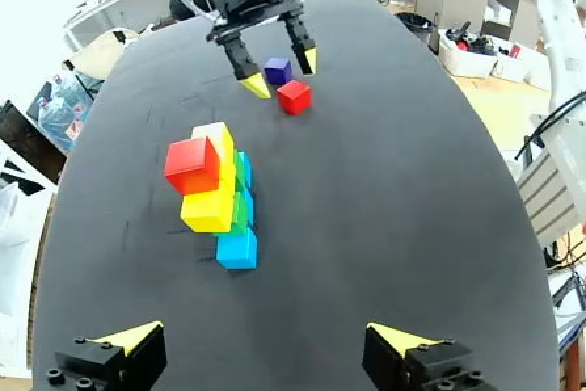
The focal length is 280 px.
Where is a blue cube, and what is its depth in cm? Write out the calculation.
Position in the image: (237, 249)
Edges: (236, 236), (236, 269)
Apparent span = 269 - 236 = 33 px
Physical span ~ 3.1 cm
Depth = focal length * physical span / apparent span = 280 * 3.1 / 33 = 26.3 cm
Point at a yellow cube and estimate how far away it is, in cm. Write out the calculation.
Position in the image: (205, 210)
Edges: (182, 202), (232, 202)
Apparent span = 232 - 182 = 50 px
Physical span ~ 3.8 cm
Depth = focal length * physical span / apparent span = 280 * 3.8 / 50 = 21.3 cm
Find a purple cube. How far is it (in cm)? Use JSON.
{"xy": [278, 68], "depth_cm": 34.2}
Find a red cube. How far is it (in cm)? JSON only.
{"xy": [193, 162], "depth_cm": 17.9}
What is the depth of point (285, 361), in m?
0.222
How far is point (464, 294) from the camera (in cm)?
20.8
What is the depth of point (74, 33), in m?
1.811
